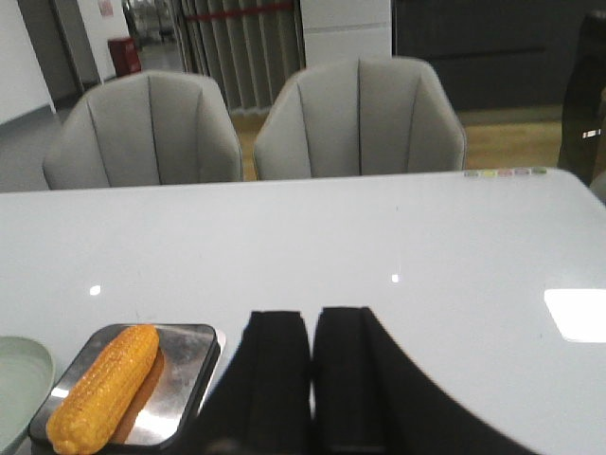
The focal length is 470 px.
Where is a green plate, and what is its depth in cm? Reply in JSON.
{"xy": [26, 362], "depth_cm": 51.5}
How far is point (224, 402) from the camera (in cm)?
8.8
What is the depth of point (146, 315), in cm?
58.3
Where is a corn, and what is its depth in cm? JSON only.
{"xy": [85, 421], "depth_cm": 36.1}
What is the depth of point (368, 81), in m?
1.132
